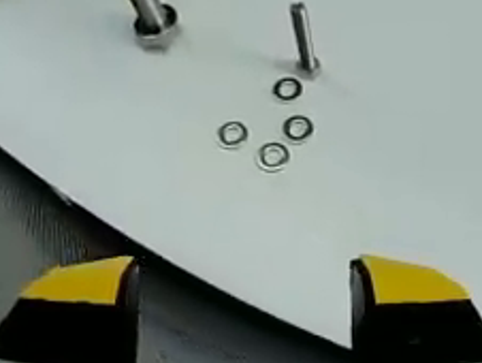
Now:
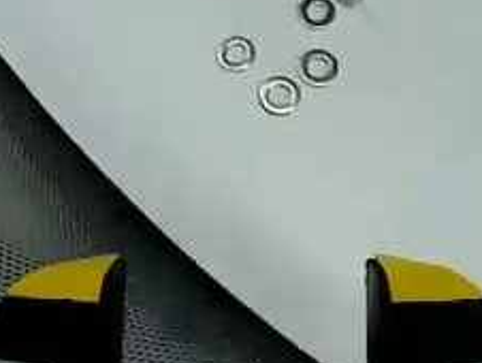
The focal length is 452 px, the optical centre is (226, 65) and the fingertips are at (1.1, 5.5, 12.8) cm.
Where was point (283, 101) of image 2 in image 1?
[276, 161]
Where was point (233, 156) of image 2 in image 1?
[245, 210]
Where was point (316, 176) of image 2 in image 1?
[315, 209]
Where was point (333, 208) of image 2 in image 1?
[334, 230]
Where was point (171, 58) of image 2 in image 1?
[180, 149]
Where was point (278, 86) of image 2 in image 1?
[270, 151]
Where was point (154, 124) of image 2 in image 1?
[177, 201]
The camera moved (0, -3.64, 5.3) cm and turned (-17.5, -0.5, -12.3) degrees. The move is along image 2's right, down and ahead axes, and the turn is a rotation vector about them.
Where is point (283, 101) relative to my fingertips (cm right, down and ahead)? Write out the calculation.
In image 1: (276, 161)
Lens distortion: small
With the camera's turn undone = (276, 161) rotated by (17.5, 0.5, 12.3) degrees = (272, 31)
Disparity in y = 31 - 101 = -70 px
Pixels from centre = 31 - 65 = -34 px
Depth = (focal length * move down - pixels from centre * move ahead) / disparity = (452 * (-3.64) - (-34) * 5.3) / (-70) = (-1645.28 - (-180.2)) / (-70) = -1465.08 / (-70) = 20.9 cm
Right of the camera = (x - centre x) * depth / focal length = (283 - 226) * 20.9 / 452 = 2.6 cm
Down from the camera = (y - centre y) * depth / focal length = (101 - 65) * 20.9 / 452 = 1.7 cm
From the fingertips = (right, down, depth) - fingertips = (2.6, 1.7, 20.9) - (1.1, 5.5, 12.8) = (1.5, -3.8, 8.1) cm
Between the fingers? no
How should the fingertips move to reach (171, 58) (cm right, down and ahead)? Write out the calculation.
In image 1: (180, 149)
Lens distortion: small
With the camera's turn undone = (180, 149) rotated by (17.5, 0.5, 12.3) degrees = (182, 0)
Disparity in y = 0 - 58 = -58 px
Pixels from centre = 0 - 65 = -65 px
Depth = (focal length * move down - pixels from centre * move ahead) / disparity = (452 * (-3.64) - (-65) * 5.3) / (-58) = (-1645.28 - (-344.5)) / (-58) = -1300.78 / (-58) = 22.4 cm
Right of the camera = (x - centre x) * depth / focal length = (171 - 226) * 22.4 / 452 = -2.7 cm
Down from the camera = (y - centre y) * depth / focal length = (58 - 65) * 22.4 / 452 = -0.3 cm
From the fingertips = (right, down, depth) - fingertips = (-2.7, -0.3, 22.4) - (1.1, 5.5, 12.8) = (-3.8, -5.8, 9.6) cm
Between the fingers? no
